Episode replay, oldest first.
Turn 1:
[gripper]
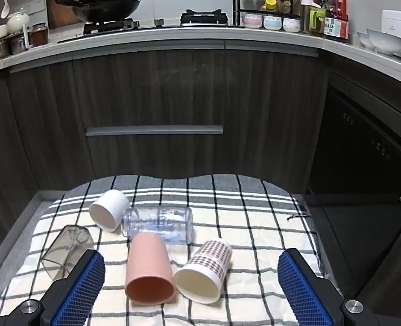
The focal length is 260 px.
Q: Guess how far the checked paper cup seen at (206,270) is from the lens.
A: 339 millimeters
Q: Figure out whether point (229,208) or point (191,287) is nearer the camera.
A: Point (191,287)
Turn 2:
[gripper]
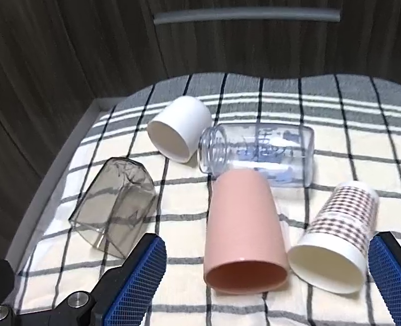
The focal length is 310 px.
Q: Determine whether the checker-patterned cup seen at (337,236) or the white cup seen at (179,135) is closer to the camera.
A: The checker-patterned cup
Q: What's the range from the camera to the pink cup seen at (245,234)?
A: 240 millimeters
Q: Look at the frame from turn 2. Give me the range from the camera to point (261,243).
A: 232 millimeters
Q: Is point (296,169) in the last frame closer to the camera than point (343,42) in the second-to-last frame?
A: Yes
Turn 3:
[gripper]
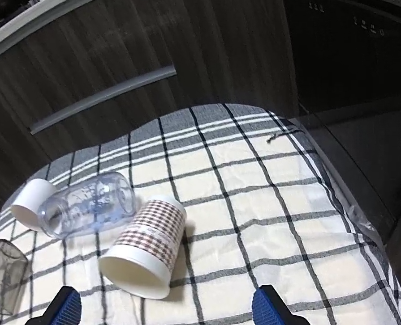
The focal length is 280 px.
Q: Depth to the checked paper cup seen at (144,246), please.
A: 227 millimeters
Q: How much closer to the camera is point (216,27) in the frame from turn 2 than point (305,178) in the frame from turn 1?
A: 261 millimeters
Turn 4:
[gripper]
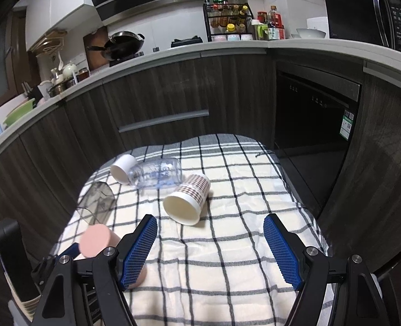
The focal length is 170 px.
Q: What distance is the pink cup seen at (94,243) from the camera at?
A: 177 millimeters
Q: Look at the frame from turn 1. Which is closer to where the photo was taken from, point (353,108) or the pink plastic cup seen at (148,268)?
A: The pink plastic cup seen at (148,268)
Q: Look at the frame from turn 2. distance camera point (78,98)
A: 1179 millimeters
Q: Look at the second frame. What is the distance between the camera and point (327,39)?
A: 809 millimeters
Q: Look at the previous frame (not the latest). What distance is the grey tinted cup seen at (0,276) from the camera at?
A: 260 millimeters
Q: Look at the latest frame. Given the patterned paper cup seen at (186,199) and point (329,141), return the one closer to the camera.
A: The patterned paper cup seen at (186,199)
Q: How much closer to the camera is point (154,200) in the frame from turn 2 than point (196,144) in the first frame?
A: 729 millimeters
